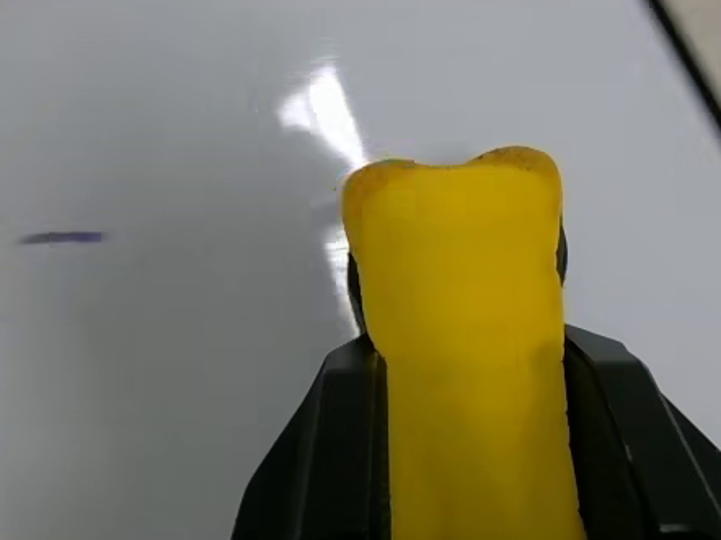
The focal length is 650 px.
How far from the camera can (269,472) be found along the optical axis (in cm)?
7.1

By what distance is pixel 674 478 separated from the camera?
2.49 inches

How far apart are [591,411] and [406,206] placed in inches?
1.49

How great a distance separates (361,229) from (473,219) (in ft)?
0.055

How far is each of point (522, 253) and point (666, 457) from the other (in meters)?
0.035

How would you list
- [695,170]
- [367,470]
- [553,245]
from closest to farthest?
1. [367,470]
2. [553,245]
3. [695,170]

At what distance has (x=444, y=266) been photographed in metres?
0.088

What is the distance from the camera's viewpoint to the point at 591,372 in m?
0.081

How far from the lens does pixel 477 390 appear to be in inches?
3.15

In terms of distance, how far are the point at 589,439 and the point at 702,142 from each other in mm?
91

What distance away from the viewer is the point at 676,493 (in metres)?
0.062

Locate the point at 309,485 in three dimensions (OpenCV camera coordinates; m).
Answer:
(-0.005, 0.022, 0.066)

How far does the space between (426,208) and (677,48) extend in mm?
94

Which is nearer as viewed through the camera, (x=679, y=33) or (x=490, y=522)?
(x=490, y=522)

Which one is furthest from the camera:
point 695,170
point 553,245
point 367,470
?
point 695,170

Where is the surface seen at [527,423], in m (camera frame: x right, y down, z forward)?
(0.021, 0.019, 0.079)

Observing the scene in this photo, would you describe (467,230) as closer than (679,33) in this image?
Yes

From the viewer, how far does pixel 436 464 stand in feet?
0.256

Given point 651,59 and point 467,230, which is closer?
point 467,230

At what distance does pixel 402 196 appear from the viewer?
0.308ft

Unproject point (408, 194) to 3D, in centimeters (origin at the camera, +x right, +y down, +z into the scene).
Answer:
(0.7, -1.1, 9.4)

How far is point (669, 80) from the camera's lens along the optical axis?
14.3cm
